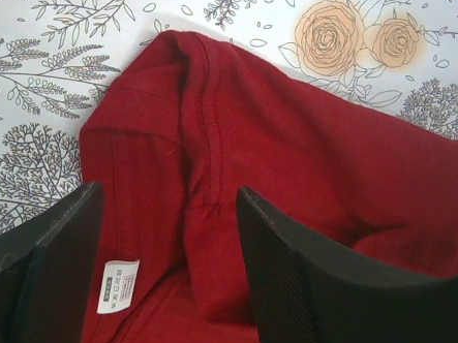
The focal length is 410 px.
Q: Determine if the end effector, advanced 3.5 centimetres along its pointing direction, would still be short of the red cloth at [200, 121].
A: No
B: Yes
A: B
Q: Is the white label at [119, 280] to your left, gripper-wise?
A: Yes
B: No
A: A
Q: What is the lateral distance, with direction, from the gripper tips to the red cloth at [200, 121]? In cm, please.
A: 1.5 centimetres to the right
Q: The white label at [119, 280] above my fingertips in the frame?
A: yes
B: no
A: B
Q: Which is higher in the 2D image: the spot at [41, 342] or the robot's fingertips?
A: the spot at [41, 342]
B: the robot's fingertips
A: B
